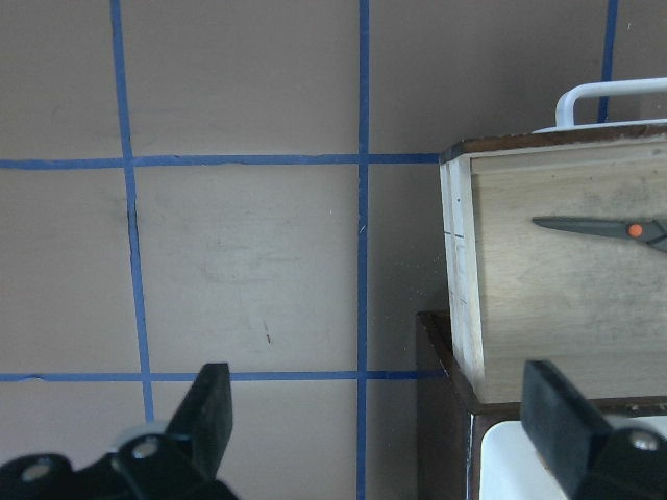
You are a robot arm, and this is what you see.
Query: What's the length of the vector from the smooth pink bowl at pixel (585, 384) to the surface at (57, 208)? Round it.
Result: There isn't a smooth pink bowl in this view.
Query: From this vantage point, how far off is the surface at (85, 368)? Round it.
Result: 53 centimetres
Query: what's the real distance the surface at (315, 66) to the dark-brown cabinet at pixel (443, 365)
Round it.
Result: 30 centimetres
